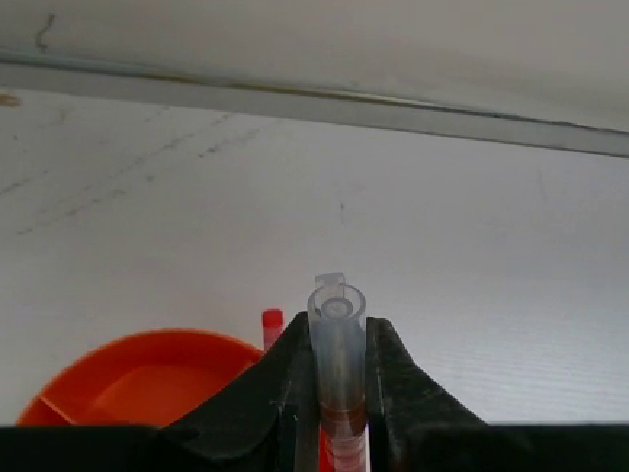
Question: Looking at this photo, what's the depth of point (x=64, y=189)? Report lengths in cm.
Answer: 38.7 centimetres, roughly.

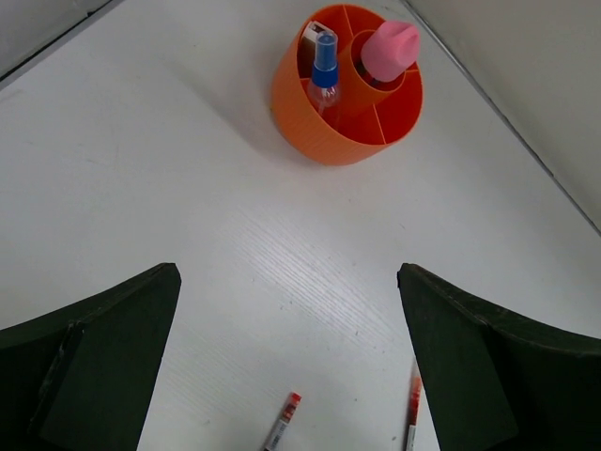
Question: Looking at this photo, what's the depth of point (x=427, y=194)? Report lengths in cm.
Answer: 49.7 centimetres, roughly.

